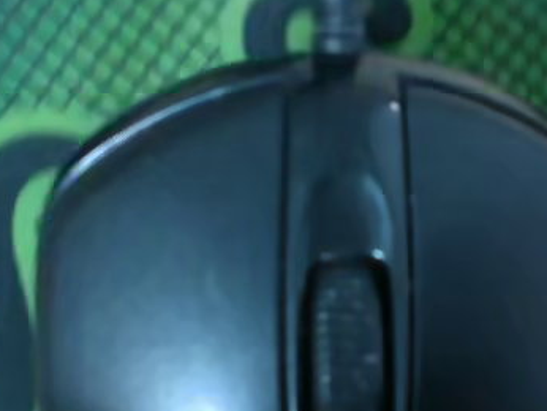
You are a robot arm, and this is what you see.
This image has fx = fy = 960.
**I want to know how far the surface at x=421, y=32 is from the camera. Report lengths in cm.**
16.3 cm

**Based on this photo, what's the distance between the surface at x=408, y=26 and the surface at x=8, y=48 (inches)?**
2.6 in

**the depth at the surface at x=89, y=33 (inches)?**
6.2 in

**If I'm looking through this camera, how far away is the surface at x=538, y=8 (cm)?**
16.3 cm

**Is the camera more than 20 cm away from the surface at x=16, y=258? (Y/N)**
N

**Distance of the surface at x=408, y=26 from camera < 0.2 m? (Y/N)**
Y

